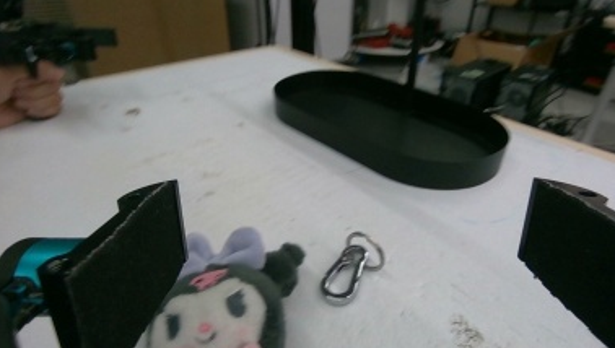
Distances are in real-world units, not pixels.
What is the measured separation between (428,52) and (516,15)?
28.03 inches

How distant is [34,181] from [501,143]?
1.495 ft

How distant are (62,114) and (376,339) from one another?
0.483 metres

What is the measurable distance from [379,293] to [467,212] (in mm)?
118

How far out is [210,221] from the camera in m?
0.281

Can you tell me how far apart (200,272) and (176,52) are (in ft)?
6.568

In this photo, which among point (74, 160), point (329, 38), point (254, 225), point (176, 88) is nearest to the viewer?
point (254, 225)

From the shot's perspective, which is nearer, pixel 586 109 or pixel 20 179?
pixel 20 179

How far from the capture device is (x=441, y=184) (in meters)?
0.312

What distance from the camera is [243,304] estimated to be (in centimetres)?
15.4

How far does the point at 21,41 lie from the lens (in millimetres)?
379

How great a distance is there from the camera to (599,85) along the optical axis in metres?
2.334

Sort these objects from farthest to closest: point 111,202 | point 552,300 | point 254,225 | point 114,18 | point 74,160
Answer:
point 114,18 > point 74,160 > point 111,202 > point 254,225 > point 552,300

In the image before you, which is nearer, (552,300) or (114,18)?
(552,300)

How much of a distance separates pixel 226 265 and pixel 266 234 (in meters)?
0.089

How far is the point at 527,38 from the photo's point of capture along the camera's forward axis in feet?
7.645

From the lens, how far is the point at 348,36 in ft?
8.925

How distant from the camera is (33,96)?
426 millimetres

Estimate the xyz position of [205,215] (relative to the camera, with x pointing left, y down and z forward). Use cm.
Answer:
(8.2, 3.4, 28.9)

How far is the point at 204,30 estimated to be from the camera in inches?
78.23

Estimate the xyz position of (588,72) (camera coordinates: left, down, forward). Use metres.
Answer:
(-1.895, -0.686, 2.343)

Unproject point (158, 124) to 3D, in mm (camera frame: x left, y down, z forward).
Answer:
(182, -61, 437)

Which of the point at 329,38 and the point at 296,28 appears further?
the point at 329,38
